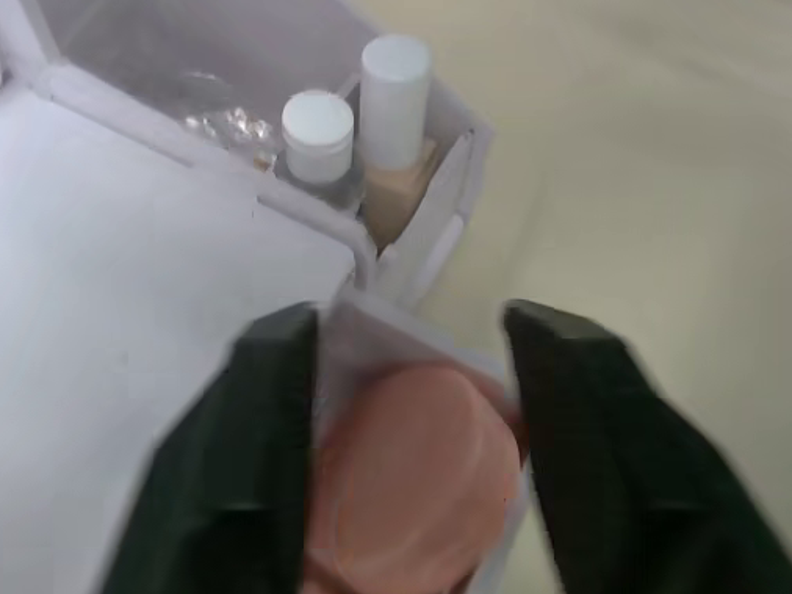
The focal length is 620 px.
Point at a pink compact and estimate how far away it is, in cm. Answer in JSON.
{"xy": [418, 467], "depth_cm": 14.2}
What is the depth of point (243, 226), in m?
0.169
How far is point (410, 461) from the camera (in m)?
0.144
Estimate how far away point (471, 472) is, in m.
0.136
